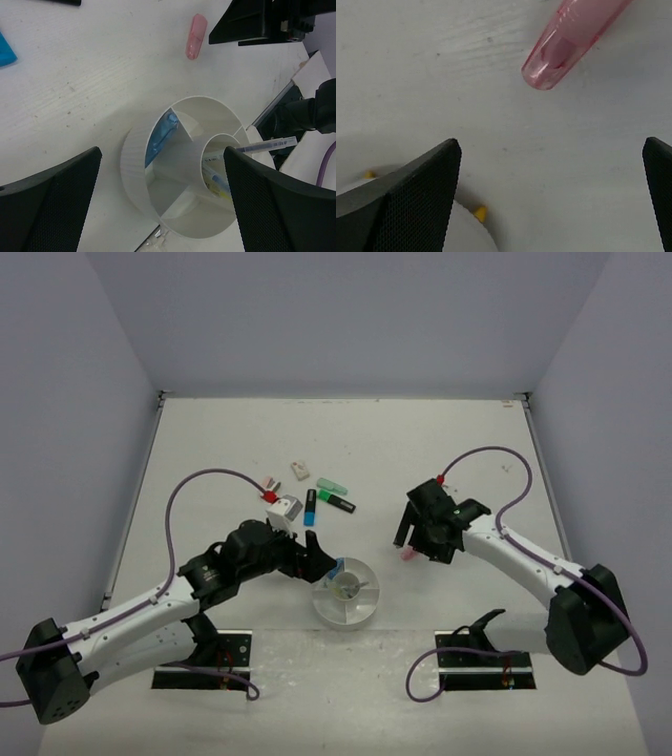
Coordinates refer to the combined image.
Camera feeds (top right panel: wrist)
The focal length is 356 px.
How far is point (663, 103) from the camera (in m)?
0.20
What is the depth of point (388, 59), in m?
0.21
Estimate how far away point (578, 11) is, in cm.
17.0
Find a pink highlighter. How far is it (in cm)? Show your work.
Position in the image: (585, 27)
Edges: (561, 3), (604, 32)
Size in pixels = √((604 - 561)² + (32 - 3)²) = 52 px
Physical size ≈ 2.5 cm
Distance from the camera = focal length × physical size / size in pixels = 356 × 2.5 / 52 = 17.1 cm
